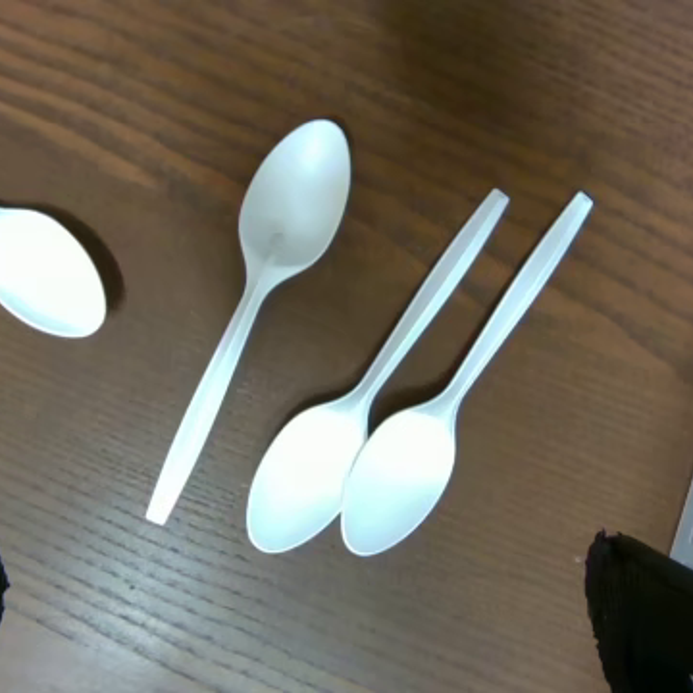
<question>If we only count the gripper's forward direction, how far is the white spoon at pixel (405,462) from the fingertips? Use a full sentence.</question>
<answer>The forward offset of the white spoon at pixel (405,462) from the gripper's fingertips along the approach axis is 12.5 cm.</answer>
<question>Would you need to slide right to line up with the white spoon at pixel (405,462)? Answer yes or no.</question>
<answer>Yes.</answer>
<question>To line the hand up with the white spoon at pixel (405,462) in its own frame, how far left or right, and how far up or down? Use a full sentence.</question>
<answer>Aligning the claw with the white spoon at pixel (405,462) in the gripper's frame takes 4.6 cm to the right and 7.3 cm down.</answer>
